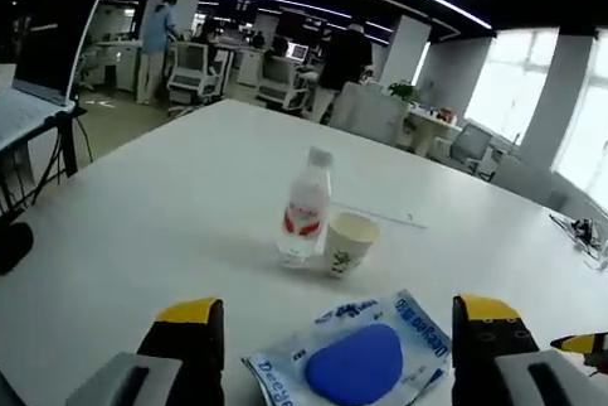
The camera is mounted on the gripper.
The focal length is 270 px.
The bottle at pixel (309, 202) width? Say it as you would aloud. Two inches.
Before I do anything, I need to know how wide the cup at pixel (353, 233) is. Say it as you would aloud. Two inches.
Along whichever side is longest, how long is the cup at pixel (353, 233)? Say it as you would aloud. Four inches.
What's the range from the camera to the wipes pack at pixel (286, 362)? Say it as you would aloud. Seven inches.
